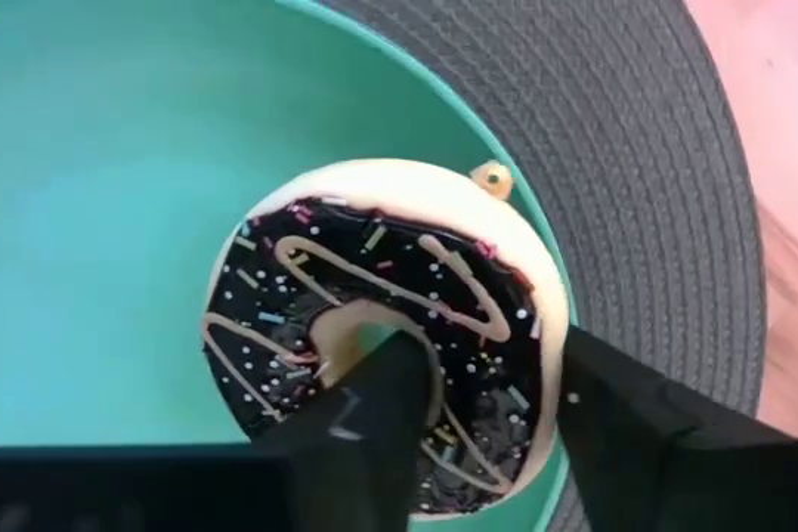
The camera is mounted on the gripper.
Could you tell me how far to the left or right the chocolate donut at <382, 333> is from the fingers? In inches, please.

Estimate: 0.9 inches left.

